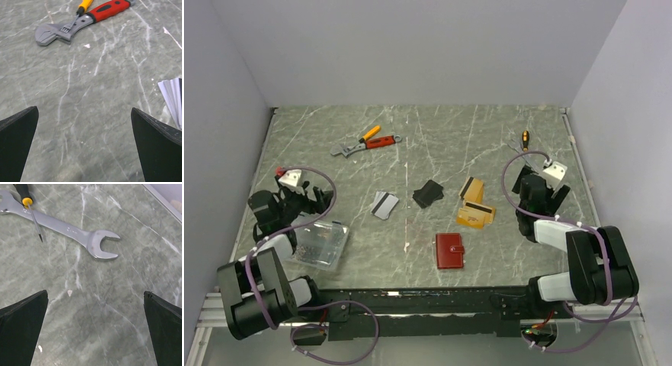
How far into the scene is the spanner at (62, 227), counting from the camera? Around 24.7 cm.
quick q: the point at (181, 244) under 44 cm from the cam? yep
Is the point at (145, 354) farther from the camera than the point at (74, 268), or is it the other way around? The more distant is the point at (74, 268).
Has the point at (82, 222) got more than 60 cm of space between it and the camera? nope
